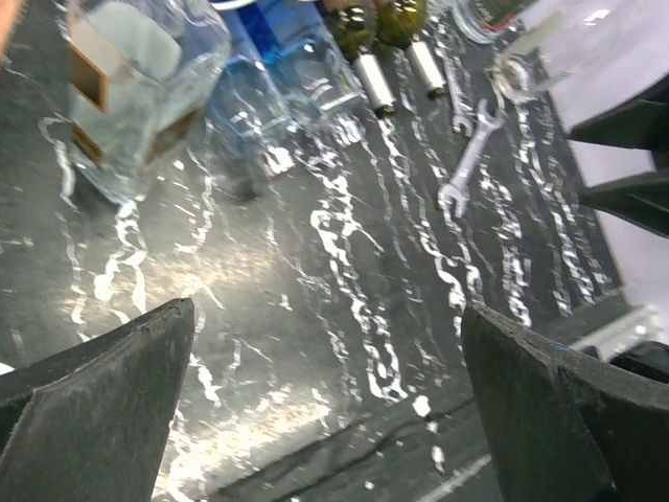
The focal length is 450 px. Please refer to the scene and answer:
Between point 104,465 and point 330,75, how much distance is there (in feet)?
1.390

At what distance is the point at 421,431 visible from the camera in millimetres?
481

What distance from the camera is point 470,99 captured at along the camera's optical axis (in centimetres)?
66.4

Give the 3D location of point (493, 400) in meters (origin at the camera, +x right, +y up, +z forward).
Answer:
(0.042, -0.040, 0.119)

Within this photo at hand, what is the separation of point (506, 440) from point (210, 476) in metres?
0.324

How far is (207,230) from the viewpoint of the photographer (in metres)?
0.419

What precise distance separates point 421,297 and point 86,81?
15.44 inches

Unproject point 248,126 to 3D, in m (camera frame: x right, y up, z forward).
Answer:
(-0.083, 0.120, 0.435)

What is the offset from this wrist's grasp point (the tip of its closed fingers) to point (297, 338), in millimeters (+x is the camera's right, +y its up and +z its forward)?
(-33, -65, 287)

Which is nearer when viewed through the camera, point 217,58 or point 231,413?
point 217,58

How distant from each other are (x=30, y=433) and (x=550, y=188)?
2.488ft

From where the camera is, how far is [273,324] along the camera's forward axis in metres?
0.427

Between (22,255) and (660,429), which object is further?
(22,255)

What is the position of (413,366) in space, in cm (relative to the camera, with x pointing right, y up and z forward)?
(8.6, -12.6, 49.4)

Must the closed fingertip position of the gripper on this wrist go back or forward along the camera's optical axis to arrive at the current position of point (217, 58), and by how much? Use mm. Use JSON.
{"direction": "forward", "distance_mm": 111}

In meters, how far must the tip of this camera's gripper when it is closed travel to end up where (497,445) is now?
0.064

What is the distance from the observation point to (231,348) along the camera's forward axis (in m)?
0.402

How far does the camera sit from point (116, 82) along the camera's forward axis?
23.9cm

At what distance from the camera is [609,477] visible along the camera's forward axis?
2.77 inches

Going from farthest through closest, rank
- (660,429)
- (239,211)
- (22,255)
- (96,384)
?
1. (239,211)
2. (22,255)
3. (96,384)
4. (660,429)

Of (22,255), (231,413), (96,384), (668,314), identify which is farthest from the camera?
(668,314)

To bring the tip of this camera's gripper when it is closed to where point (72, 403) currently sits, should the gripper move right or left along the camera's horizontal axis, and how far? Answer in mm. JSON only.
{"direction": "left", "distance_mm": 44}

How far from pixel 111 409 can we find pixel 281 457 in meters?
0.340

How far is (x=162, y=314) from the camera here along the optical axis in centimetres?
12.5

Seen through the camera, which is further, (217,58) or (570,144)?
(570,144)

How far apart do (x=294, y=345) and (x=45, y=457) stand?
1.194ft

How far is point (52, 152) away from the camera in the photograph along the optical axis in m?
0.370
